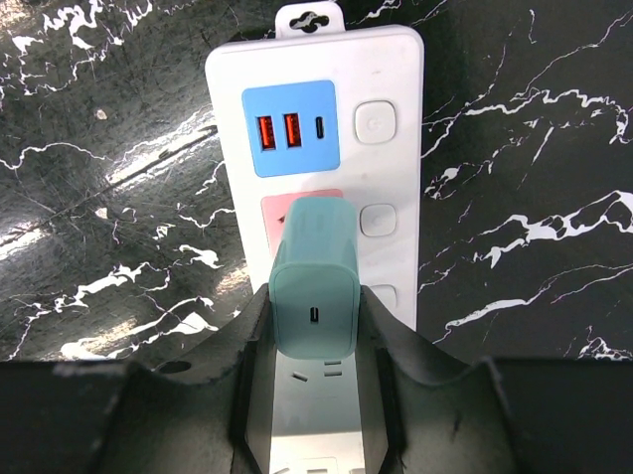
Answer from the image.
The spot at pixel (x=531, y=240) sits 0.208 m from the camera.
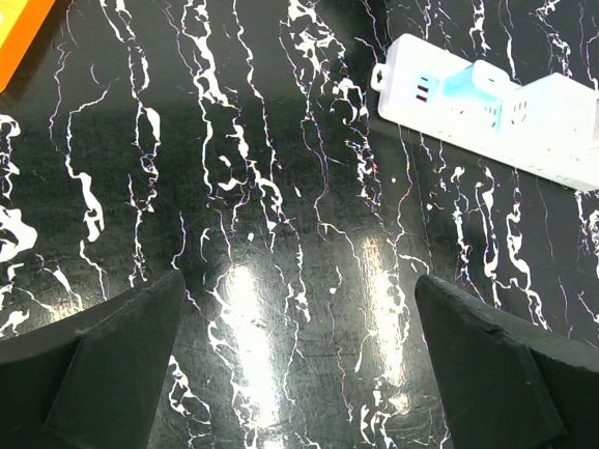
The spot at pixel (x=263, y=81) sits 0.365 m from the camera.
